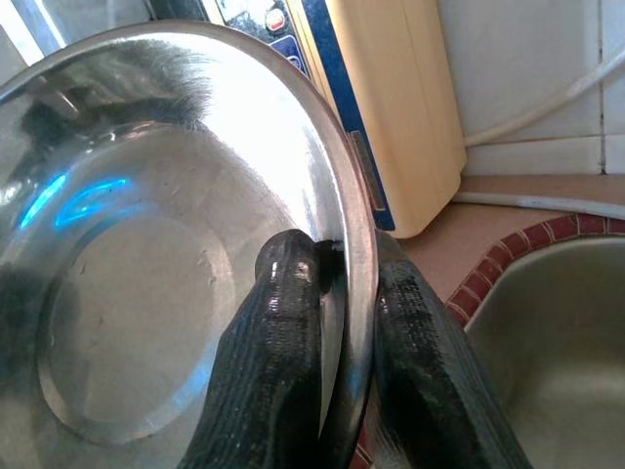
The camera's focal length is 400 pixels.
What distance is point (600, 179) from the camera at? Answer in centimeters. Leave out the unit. 33.1
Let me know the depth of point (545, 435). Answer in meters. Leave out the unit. 0.300
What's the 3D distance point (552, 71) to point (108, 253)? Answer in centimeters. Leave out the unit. 36.2
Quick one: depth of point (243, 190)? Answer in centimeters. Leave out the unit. 12.9
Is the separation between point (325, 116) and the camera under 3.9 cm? No.
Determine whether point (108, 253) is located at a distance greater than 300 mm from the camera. No.
